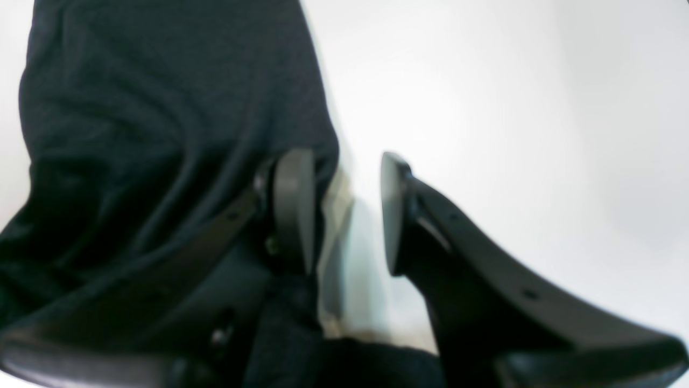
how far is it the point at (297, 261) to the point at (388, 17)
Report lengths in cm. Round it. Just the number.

13

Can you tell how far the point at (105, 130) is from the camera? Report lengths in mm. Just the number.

129

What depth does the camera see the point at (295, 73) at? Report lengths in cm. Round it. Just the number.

13

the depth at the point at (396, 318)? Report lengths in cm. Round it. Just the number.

12

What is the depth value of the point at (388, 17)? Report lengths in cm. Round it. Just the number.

15

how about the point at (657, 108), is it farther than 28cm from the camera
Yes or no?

No.

